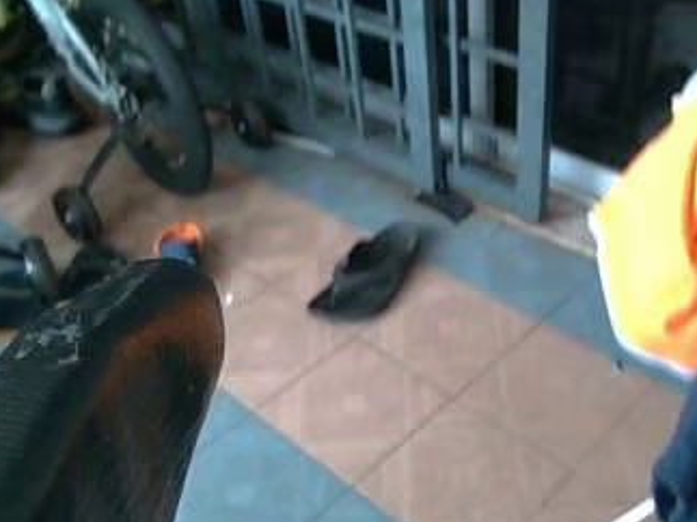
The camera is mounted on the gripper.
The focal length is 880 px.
(1) Find the depth of the spot at (311, 365).
Solution: The distance from the camera to the spot at (311, 365) is 123.5 centimeters.
(2) Find the depth of the spot at (471, 106).
Solution: The distance from the camera to the spot at (471, 106) is 138.7 centimeters.
(3) Find the depth of the spot at (264, 402).
Solution: The distance from the camera to the spot at (264, 402) is 119.7 centimeters.
(4) Find the depth of the spot at (452, 402).
Solution: The distance from the camera to the spot at (452, 402) is 114.4 centimeters.
(5) Find the depth of the spot at (385, 124).
Solution: The distance from the camera to the spot at (385, 124) is 153.1 centimeters.
(6) Find the depth of the spot at (695, 400).
Solution: The distance from the camera to the spot at (695, 400) is 38.3 centimeters.
(7) Give me the depth of the spot at (169, 369).
Solution: From where the picture was taken, the spot at (169, 369) is about 8.7 centimeters away.
(8) Using depth, how far is the spot at (169, 369) from the spot at (311, 365)?
Solution: Straight-line distance, the spot at (169, 369) to the spot at (311, 365): 115.5 centimeters.
